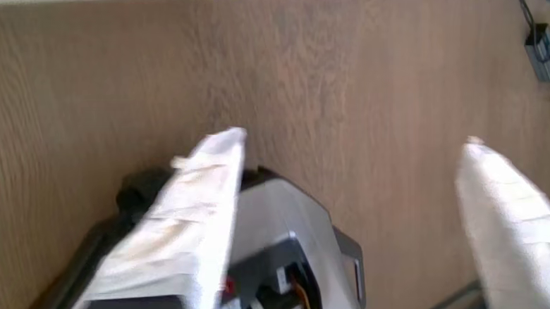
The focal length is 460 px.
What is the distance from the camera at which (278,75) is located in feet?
3.17

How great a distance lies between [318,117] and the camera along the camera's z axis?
3.460 feet

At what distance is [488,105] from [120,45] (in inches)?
52.16

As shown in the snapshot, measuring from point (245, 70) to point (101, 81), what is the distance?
280 mm

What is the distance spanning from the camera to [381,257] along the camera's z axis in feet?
4.14

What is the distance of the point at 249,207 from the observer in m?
0.64

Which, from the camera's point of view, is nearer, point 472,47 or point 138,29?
point 138,29

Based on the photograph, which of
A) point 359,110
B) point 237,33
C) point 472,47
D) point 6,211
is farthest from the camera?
point 472,47

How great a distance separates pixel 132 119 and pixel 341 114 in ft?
1.70

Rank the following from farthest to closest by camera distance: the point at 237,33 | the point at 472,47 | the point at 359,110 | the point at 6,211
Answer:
the point at 472,47 → the point at 359,110 → the point at 237,33 → the point at 6,211

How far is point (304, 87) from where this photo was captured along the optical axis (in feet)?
3.35

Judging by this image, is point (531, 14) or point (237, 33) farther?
point (531, 14)

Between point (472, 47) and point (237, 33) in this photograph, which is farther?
point (472, 47)

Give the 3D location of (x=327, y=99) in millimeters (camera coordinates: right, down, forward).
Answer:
(125, -128, 1073)

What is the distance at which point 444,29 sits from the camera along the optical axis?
138.9cm

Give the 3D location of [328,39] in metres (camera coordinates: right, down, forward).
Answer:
(0.127, -0.267, 1.065)

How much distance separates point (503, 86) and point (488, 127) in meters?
0.18

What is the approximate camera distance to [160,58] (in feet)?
2.59

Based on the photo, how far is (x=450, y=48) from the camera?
1416mm

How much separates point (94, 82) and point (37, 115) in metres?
0.10

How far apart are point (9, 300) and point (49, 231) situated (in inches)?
4.30

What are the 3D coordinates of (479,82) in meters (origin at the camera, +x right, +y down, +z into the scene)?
(0.712, -0.250, 1.550)

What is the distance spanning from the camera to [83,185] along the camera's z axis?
72.8 centimetres
